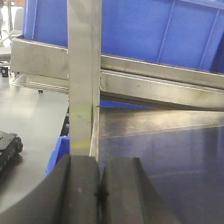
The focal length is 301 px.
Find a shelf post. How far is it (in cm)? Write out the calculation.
Pixel: (84, 64)
Opposite edges: (69, 65), (99, 65)
Span in the image = 99 - 69 = 30 px
Real span ~ 6.1 cm
Distance = focal length * real span / span in the image = 301 * 6.1 / 30 = 61.2 cm
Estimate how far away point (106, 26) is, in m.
0.660
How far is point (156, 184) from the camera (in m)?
0.349
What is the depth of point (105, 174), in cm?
10.0
